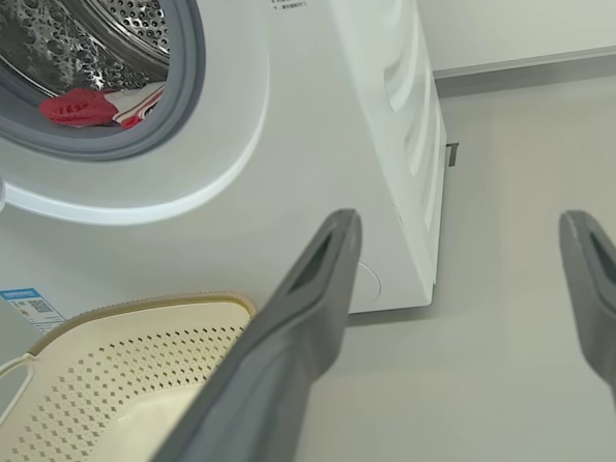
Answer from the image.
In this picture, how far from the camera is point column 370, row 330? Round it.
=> 27 in.
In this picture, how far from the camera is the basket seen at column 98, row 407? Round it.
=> 27 in.
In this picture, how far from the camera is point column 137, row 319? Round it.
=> 26 in.
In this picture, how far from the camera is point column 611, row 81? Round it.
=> 37 in.
